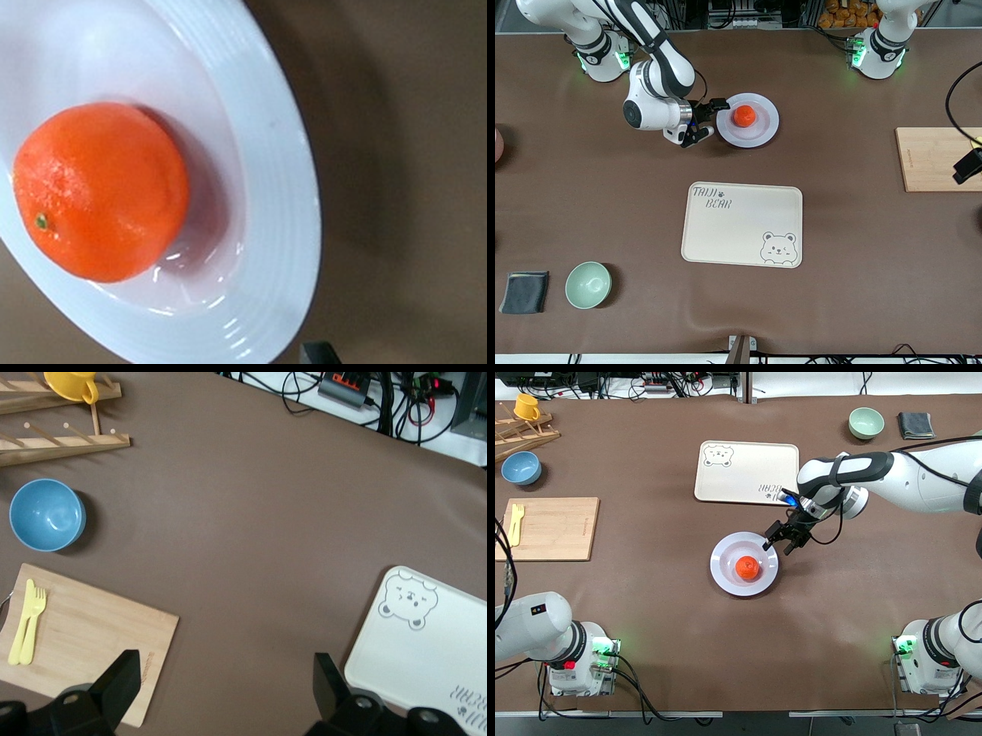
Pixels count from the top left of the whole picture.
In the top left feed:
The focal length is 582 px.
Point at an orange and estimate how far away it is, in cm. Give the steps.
Position in the image: (102, 189)
Opposite edges: (39, 127), (164, 252)
Apparent size = sqrt((164 - 39)^2 + (252 - 127)^2) = 177 px
Real size: about 7.1 cm
Distance = focal length * real size / apparent size = 582 * 7.1 / 177 = 23.3 cm
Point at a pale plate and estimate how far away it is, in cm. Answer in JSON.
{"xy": [273, 168], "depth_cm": 18.0}
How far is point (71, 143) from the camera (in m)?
0.222
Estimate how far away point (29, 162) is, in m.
0.232
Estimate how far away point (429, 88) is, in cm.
16.9
